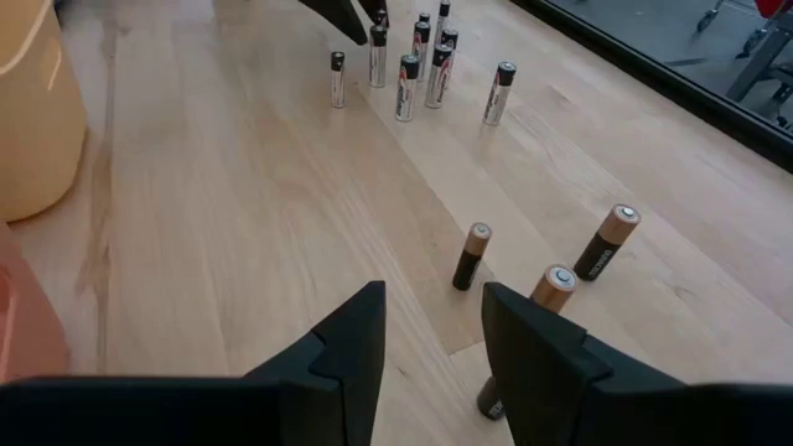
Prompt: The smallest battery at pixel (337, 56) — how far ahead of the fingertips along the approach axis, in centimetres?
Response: ~22 centimetres.

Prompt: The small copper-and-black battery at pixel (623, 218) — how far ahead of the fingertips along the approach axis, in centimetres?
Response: ~8 centimetres.

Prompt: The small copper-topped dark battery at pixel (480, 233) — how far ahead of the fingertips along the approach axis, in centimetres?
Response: ~7 centimetres.

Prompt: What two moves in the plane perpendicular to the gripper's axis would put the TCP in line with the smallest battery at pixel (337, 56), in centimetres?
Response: Left by 6 centimetres / up by 7 centimetres.

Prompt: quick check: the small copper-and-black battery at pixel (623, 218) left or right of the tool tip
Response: Right.

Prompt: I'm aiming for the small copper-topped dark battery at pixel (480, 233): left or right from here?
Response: Right.

